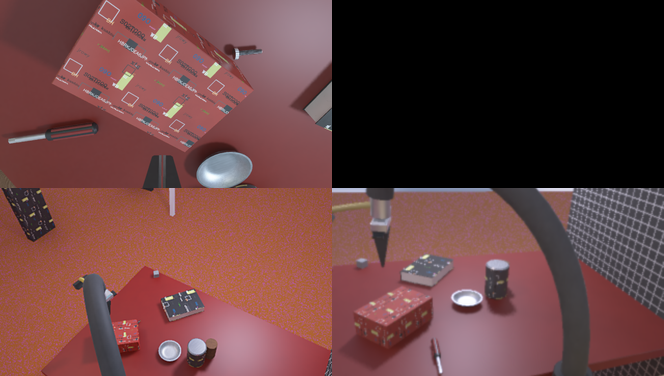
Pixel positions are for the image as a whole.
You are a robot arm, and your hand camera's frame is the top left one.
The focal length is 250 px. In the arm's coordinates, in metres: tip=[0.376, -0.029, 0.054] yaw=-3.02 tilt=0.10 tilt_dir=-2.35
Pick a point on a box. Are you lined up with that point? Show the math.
Box: at (152, 72)
Going straight down, the gripper lands at: (154, 69)
Offset right in the picture ≈ -0.002 m
Offset up in the picture ≈ -0.002 m
Picture right, in the arm's axes = (cos(yaw), sin(yaw)) = (cos(-3.02), sin(-3.02)) = (-0.993, -0.121)
Picture up, in the arm's axes = (-sin(yaw), cos(yaw)) = (0.121, -0.993)
Move = offset right × picture right + offset up × picture up = -0.002 × (-0.993, -0.121) + (-0.002) × (0.121, -0.993) = (0.002, 0.002) m
Goal = tip + move = (0.376, -0.029) + (0.002, 0.002) = (0.378, -0.027) m
Distance to move = √(0.002² + 0.002²) = 0.003 m
Lined up (within 0.02 m)? 0.003 < 0.02, so yes
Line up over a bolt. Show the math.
Bolt: at (243, 53)
Going straight down, the gripper lands at: (154, 69)
Offset right in the picture ≈ 0.110 m
Offset up in the picture ≈ -0.010 m (as if seen from straight overhead; perspective puts the point's pixel above the landing spot)
Picture right, in the arm's axes = (cos(yaw), sin(yaw)) = (cos(-3.02), sin(-3.02)) = (-0.993, -0.121)
Picture up, in the arm's axes = (-sin(yaw), cos(yaw)) = (0.121, -0.993)
Move = offset right × picture right + offset up × picture up = 0.110 × (-0.993, -0.121) + (-0.010) × (0.121, -0.993) = (-0.110, -0.003) m
Goal = tip + move = (0.376, -0.029) + (-0.110, -0.003) = (0.266, -0.032) m
Distance to move = √((-0.110)² + (-0.003)²) = 0.110 m
Lined up before moving (within 0.02 m)? 0.110 ≥ 0.02, so no
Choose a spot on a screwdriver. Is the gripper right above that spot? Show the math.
Screwdriver: at (61, 132)
Going straight down, the gripper lands at: (154, 69)
Offset right in the picture ≈ -0.127 m
Offset up in the picture ≈ -0.123 m
Picture right, in the arm's axes = (cos(yaw), sin(yaw)) = (cos(-3.02), sin(-3.02)) = (-0.993, -0.121)
Picture up, in the arm's axes = (-sin(yaw), cos(yaw)) = (0.121, -0.993)
Move = offset right × picture right + offset up × picture up = -0.127 × (-0.993, -0.121) + (-0.123) × (0.121, -0.993) = (0.111, 0.138) m
Goal = tip + move = (0.376, -0.029) + (0.111, 0.138) = (0.487, 0.109) m
Distance to move = √(0.111² + 0.138²) = 0.177 m
Lined up (within 0.02 m)? 0.177 ≥ 0.02, so no
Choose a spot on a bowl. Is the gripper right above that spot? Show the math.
Bowl: at (224, 169)
Going straight down, the gripper lands at: (154, 69)
Offset right in the picture ≈ 0.122 m
Offset up in the picture ≈ -0.233 m
Picture right, in the arm's axes = (cos(yaw), sin(yaw)) = (cos(-3.02), sin(-3.02)) = (-0.993, -0.121)
Picture up, in the arm's axes = (-sin(yaw), cos(yaw)) = (0.121, -0.993)
Move = offset right × picture right + offset up × picture up = 0.122 × (-0.993, -0.121) + (-0.233) × (0.121, -0.993) = (-0.149, 0.217) m
Goal = tip + move = (0.376, -0.029) + (-0.149, 0.217) = (0.227, 0.188) m
Distance to move = √((-0.149)² + 0.217²) = 0.263 m
Lined up (within 0.02 m)? 0.263 ≥ 0.02, so no
